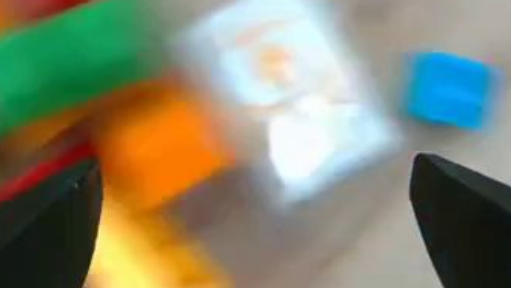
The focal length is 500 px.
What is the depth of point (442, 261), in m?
0.095
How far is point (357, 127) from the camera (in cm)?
22.4
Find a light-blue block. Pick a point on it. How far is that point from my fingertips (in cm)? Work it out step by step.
Where the fingertips would meet: pixel (261, 175), depth ≈ 11.0 cm
Light-blue block: pixel (454, 82), depth ≈ 23.1 cm
Ahead = object depth - fingertip depth = 23.1 - 11.0 = 12.1 cm
Right of the fingertips ≈ 10.1 cm
Down from the fingertips ≈ -2.2 cm
Straight-line distance = √(ahead² + right² + down²) = √(12.1² + 10.1² + (-2.2)²) = 15.9 cm
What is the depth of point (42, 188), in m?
0.087
